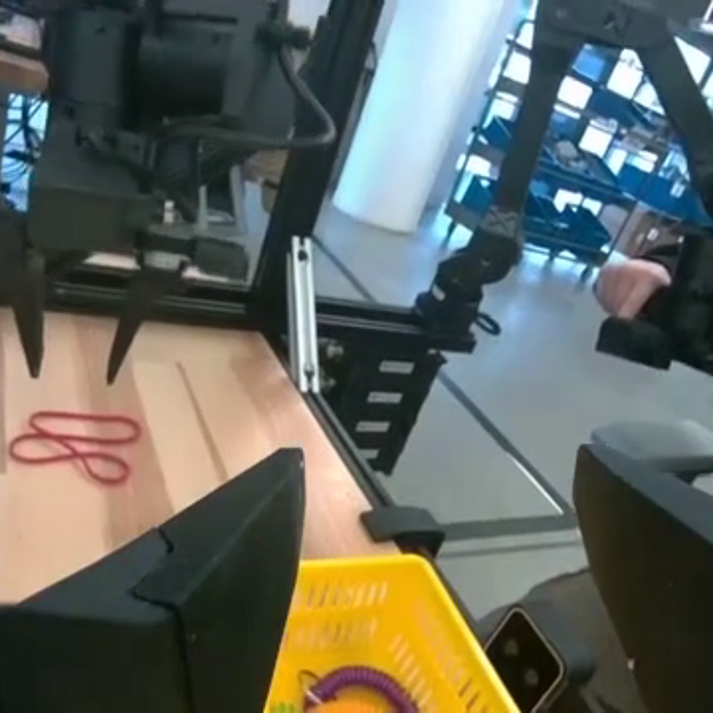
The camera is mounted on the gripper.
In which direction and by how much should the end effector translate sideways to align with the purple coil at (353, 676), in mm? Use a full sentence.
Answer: In the left-right direction, the purple coil at (353, 676) is displaced from the claw by 29 mm to the left.
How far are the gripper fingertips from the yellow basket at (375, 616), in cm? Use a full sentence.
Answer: The gap between the jaw tips and the yellow basket at (375, 616) is about 26.4 cm.
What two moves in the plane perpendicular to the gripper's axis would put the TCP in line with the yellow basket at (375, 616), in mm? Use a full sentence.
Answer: To center the yellow basket at (375, 616) on the tool axis, the gripper moves 19 mm to the left and 191 mm down.
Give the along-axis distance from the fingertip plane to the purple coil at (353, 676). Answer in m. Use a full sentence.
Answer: The forward offset of the purple coil at (353, 676) from the gripper's fingertips along the tool axis is 0.151 m.
